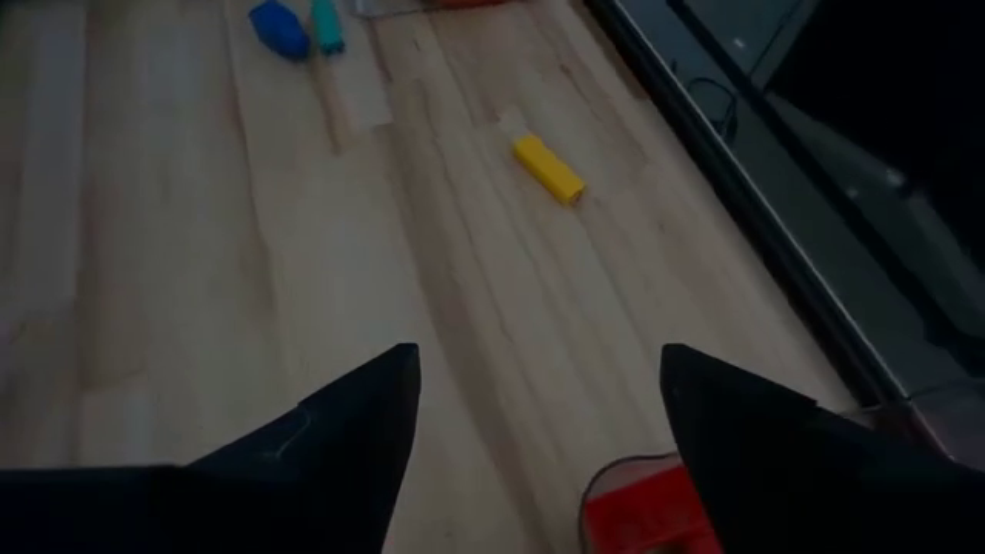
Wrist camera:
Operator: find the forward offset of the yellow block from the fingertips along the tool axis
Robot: 0.345 metres
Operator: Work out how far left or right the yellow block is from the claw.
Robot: Right: 0.036 metres
